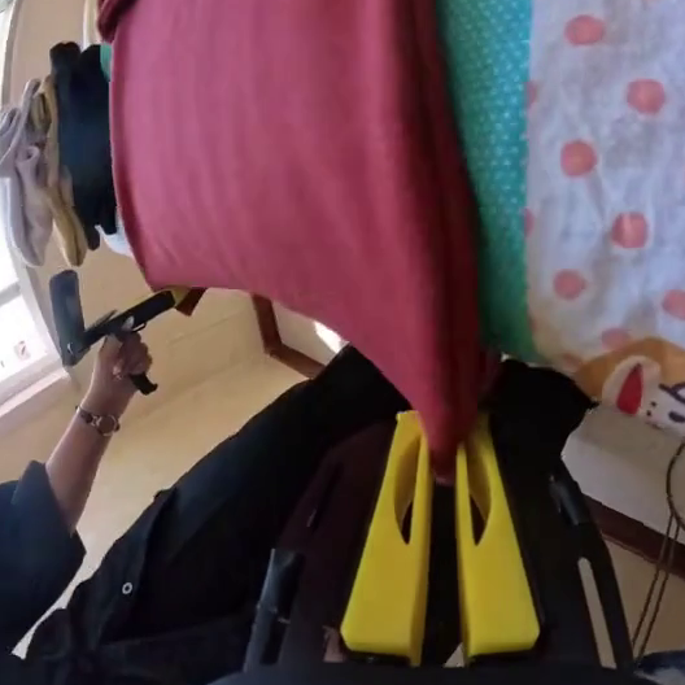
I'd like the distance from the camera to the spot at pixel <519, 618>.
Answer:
About 1.8 inches.
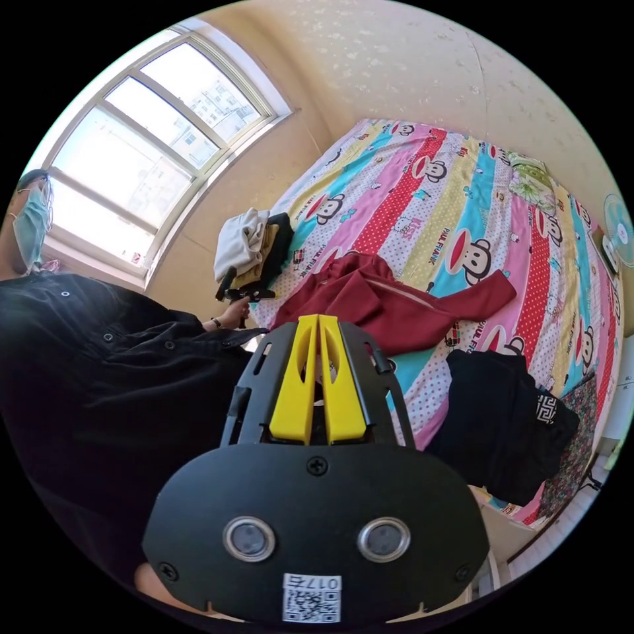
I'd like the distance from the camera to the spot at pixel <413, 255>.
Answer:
About 20.3 inches.
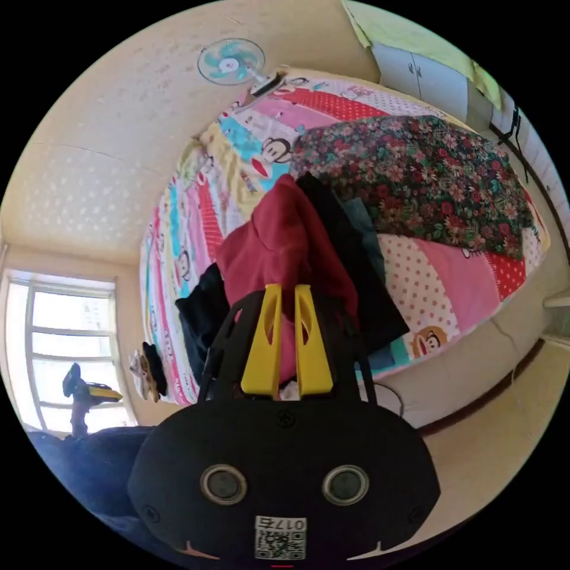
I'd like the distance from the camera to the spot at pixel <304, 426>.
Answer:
About 1.7 inches.
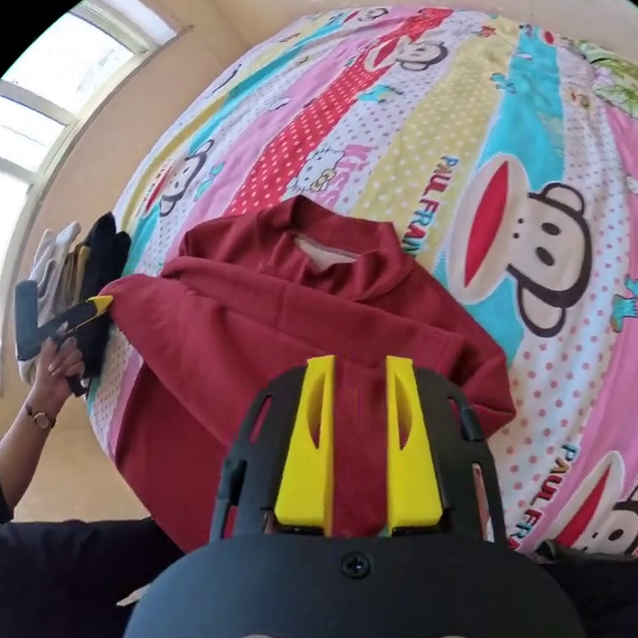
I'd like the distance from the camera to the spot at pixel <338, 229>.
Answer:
About 10.3 inches.
